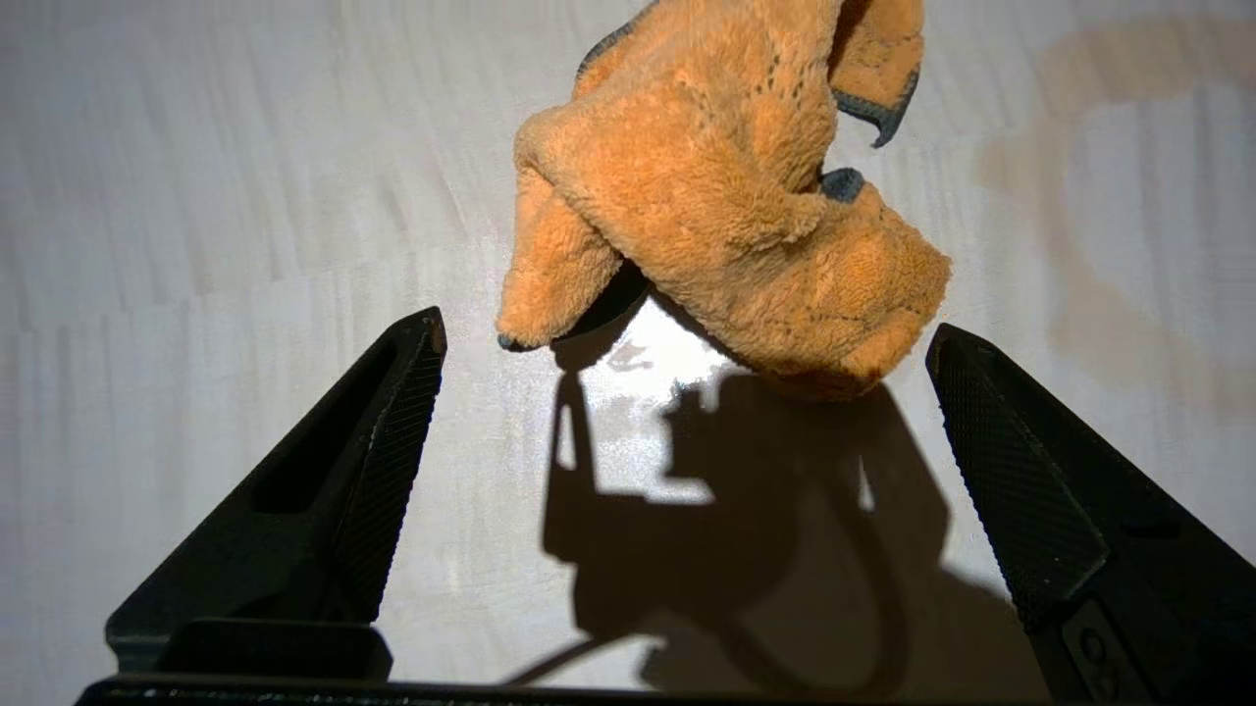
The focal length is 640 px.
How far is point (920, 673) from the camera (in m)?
0.218
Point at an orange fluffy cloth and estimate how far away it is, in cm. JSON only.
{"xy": [673, 182], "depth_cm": 13.9}
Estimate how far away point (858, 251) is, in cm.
17.8
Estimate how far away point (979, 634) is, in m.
0.217
